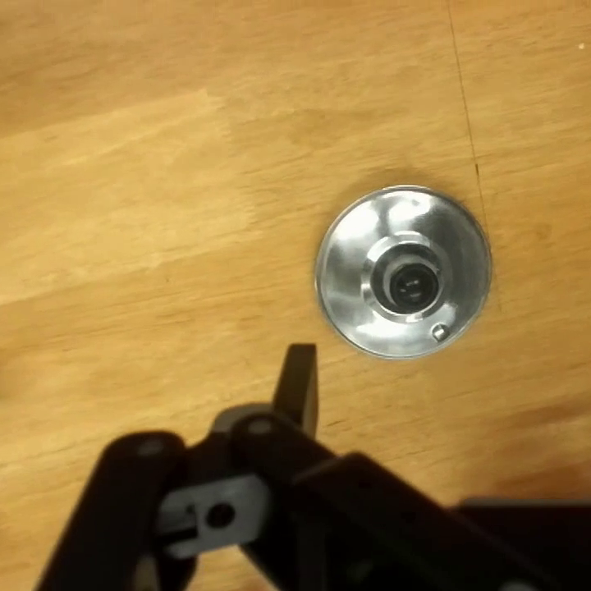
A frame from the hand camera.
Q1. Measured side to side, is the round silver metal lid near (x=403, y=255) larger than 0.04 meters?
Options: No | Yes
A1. Yes

